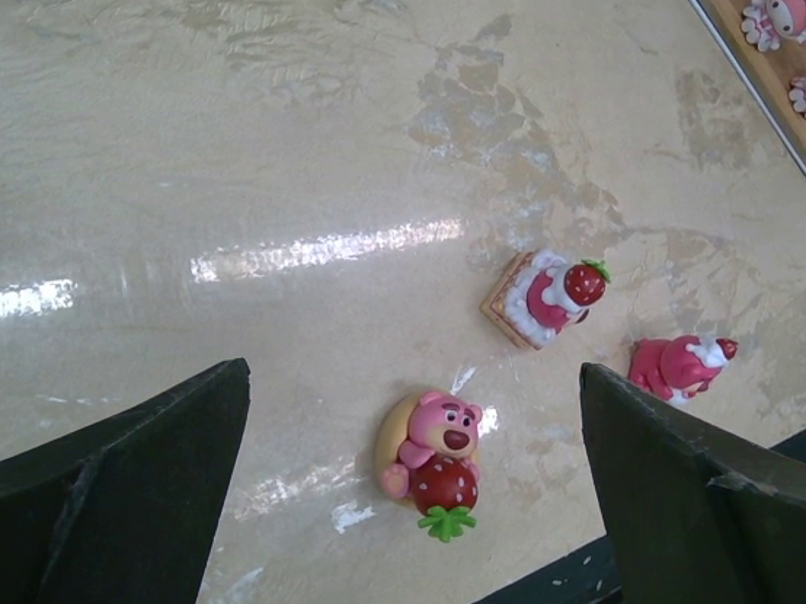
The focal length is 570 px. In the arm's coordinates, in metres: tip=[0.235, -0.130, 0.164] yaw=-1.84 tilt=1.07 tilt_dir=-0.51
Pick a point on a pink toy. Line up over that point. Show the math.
Pink toy: at (800, 6)
Where the gripper would land: (300, 376)
Gap right in the picture ≈ 0.335 m
Gap up in the picture ≈ 0.270 m
Picture right, in the arm's axes = (cos(yaw), sin(yaw)) = (cos(-1.84), sin(-1.84)) = (-0.266, -0.964)
Picture up, in the arm's axes = (-sin(yaw), cos(yaw)) = (0.964, -0.266)
Move = gap right × picture right + gap up × picture up = 0.335 × (-0.266, -0.964) + 0.270 × (0.964, -0.266) = (0.171, -0.395) m
Target = tip + move = (0.235, -0.130) + (0.171, -0.395) = (0.406, -0.525) m
Distance to move = √(0.171² + (-0.395)²) = 0.430 m
Lined up already (within 0.02 m)? 0.430 ≥ 0.02, so no
